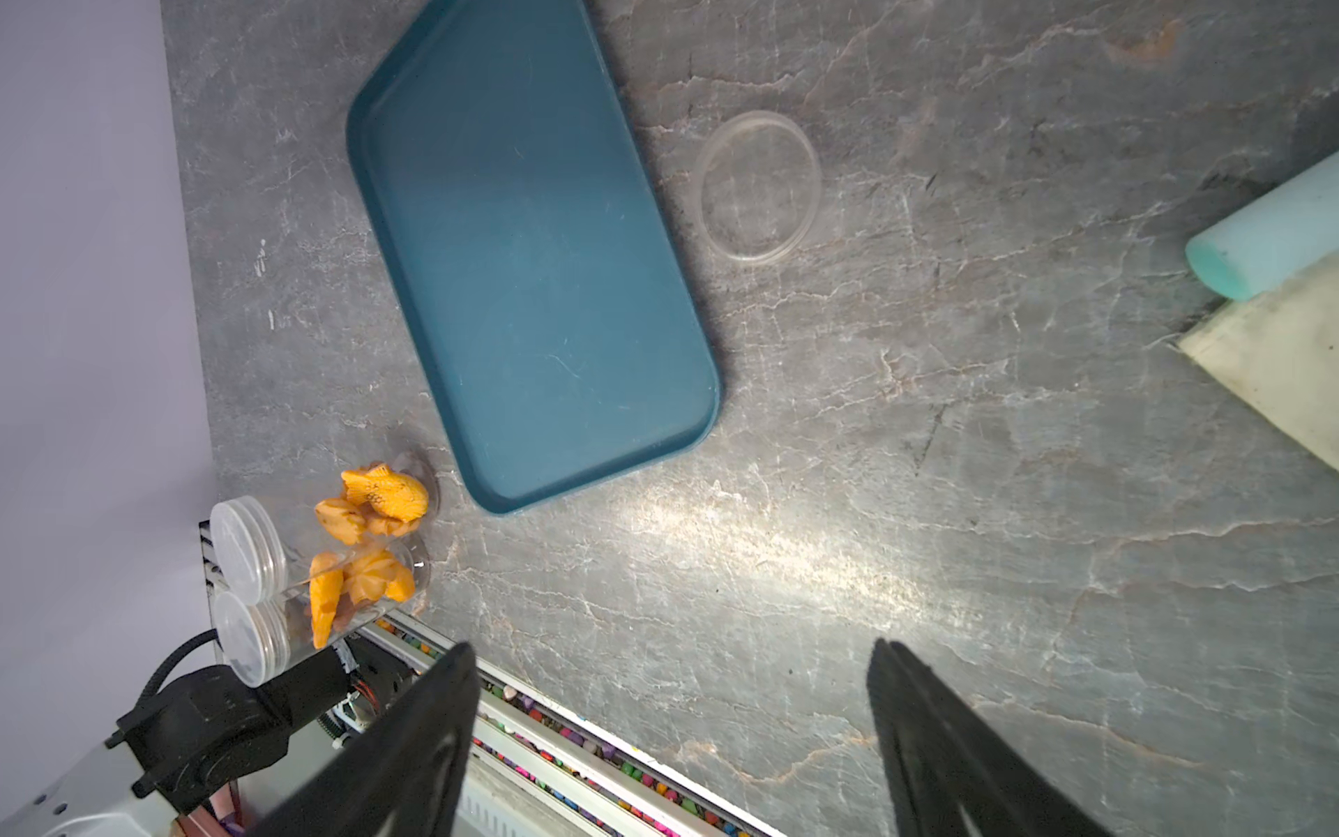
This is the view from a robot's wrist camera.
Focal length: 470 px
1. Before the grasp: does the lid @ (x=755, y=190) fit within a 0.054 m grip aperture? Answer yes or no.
No.
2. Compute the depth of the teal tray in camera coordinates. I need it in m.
The teal tray appears at a camera distance of 0.307 m.
